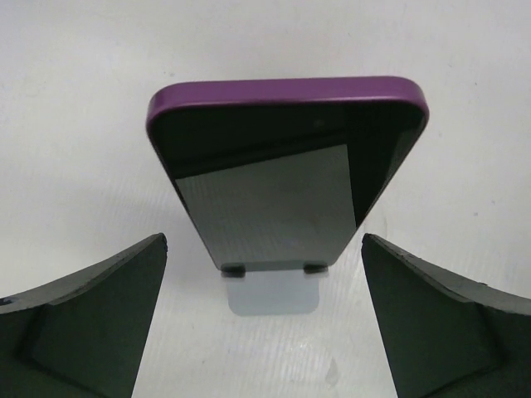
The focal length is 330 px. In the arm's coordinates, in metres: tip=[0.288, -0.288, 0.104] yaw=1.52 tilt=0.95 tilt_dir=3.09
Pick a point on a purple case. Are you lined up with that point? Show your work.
Purple case: at (277, 165)
Spot straight below the gripper: (264, 241)
Error right in the picture ≈ 0.005 m
Error up in the picture ≈ 0.025 m
Picture right, in the arm's axes = (cos(yaw), sin(yaw)) = (cos(1.52), sin(1.52)) = (0.051, 0.999)
Picture up, in the arm's axes = (-sin(yaw), cos(yaw)) = (-0.999, 0.051)
Move = error right × picture right + error up × picture up = 0.005 × (0.051, 0.999) + 0.025 × (-0.999, 0.051) = (-0.025, 0.006) m
Target = tip + move = (0.288, -0.288) + (-0.025, 0.006) = (0.263, -0.282) m
Length of the move = √((-0.025)² + 0.006²) = 0.026 m
Lined up (within 0.02 m)? 0.026 ≥ 0.02, so no
